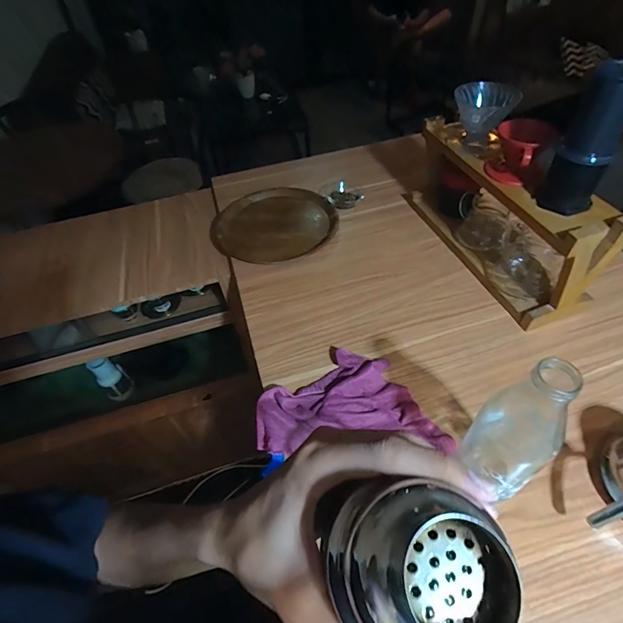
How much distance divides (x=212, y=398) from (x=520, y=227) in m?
0.963

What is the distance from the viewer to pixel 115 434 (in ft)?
3.858

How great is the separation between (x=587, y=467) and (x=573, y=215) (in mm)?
379

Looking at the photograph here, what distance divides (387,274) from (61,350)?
2.702 ft

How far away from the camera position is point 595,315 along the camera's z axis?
702 mm

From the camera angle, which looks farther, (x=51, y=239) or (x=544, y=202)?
(x=51, y=239)

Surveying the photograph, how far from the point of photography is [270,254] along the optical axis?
2.929 feet

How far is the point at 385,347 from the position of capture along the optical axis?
699 millimetres

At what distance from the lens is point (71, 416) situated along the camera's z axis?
45.14 inches

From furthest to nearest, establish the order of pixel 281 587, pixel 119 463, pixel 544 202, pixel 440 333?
pixel 119 463 → pixel 440 333 → pixel 544 202 → pixel 281 587

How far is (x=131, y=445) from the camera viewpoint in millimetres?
1180

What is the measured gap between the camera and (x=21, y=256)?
1.058m

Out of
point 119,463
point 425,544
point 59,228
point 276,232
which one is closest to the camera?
point 425,544

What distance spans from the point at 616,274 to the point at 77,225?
1.318 meters

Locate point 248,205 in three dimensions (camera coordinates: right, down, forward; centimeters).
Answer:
(-16.7, -28.3, 101.1)

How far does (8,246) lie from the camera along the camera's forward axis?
104.5 centimetres

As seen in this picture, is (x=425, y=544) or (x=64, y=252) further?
(x=64, y=252)

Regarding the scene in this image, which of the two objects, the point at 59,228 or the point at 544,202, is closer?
the point at 544,202

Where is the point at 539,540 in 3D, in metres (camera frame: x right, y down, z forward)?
(0.291, 0.292, 0.485)

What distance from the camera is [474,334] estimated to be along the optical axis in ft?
2.312

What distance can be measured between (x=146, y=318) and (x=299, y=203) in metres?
0.505

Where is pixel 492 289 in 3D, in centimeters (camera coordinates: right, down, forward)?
(36.0, -4.3, 75.8)

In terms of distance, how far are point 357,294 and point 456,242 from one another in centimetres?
26.4
